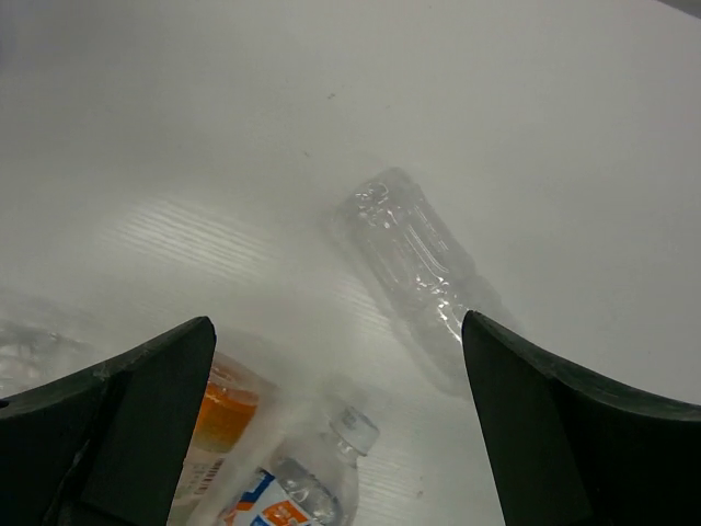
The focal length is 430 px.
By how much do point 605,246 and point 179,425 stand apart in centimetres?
35.3

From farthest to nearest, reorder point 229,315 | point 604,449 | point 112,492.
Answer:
point 229,315 → point 112,492 → point 604,449

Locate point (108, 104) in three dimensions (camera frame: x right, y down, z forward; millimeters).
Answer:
(-181, -120, 319)

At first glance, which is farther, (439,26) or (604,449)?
(439,26)

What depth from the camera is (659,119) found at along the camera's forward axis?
1.217 ft

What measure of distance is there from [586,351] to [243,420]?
0.27 m

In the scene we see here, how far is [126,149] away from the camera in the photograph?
1.042 feet

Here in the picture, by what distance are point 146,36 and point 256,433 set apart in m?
0.31

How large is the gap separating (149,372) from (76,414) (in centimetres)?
2.7

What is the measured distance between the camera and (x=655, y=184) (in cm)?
36.5

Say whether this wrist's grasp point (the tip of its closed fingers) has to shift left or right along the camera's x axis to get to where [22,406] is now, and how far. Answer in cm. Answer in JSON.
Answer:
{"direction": "left", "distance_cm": 5.3}

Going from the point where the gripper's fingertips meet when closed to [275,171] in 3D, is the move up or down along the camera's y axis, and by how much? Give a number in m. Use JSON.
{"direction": "up", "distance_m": 0.091}

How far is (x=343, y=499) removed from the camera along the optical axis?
275mm

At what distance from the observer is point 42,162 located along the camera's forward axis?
310 mm

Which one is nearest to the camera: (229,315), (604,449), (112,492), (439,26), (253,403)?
(604,449)

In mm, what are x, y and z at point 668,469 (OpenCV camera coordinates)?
(39, 25, 53)

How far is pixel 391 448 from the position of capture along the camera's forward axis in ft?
1.05

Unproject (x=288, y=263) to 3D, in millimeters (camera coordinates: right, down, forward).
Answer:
(-48, -2, 324)

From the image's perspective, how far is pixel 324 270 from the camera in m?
0.33

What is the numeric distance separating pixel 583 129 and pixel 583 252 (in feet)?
0.34

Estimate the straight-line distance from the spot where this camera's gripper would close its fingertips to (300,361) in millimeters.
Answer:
181

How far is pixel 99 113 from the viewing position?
0.32 metres

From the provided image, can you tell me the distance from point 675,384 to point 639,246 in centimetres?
11.7

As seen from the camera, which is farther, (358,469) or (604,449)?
(358,469)

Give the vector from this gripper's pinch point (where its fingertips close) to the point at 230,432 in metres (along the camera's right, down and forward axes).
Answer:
(-0.069, 0.082, 0.114)

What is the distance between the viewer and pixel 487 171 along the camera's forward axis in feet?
1.14
